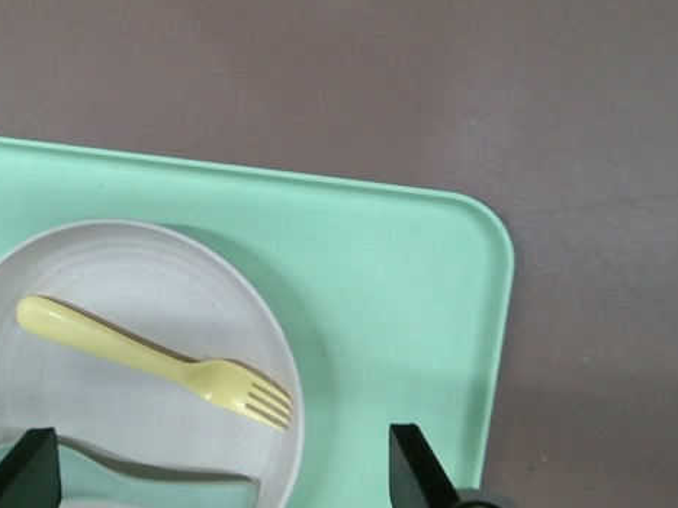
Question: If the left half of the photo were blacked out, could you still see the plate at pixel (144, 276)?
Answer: No

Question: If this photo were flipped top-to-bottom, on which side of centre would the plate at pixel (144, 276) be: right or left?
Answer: Left

